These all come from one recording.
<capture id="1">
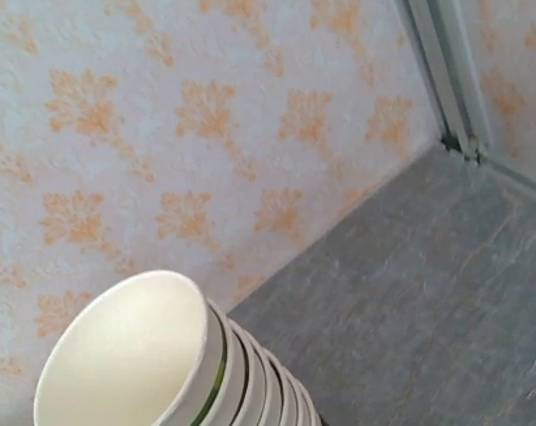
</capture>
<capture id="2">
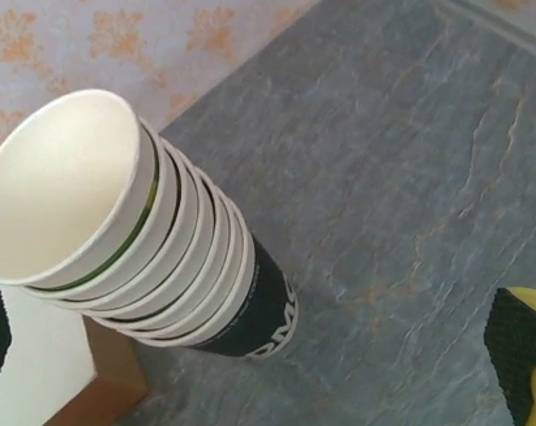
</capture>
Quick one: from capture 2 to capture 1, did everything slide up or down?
down
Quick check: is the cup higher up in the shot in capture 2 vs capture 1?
yes
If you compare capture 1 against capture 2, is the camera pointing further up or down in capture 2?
down
